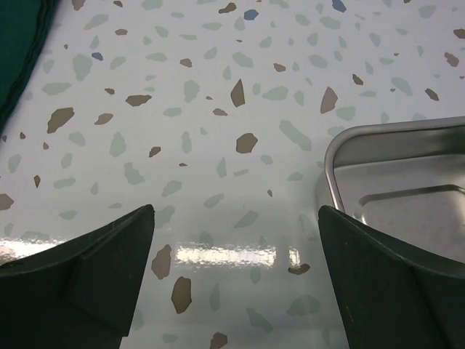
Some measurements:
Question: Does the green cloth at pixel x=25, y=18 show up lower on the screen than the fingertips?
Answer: No.

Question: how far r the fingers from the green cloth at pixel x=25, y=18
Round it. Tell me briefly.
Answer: The green cloth sits 25 cm from the gripper's fingertips.

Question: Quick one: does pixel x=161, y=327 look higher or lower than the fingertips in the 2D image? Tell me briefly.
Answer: Pixel x=161, y=327 is lower in the 2D image.

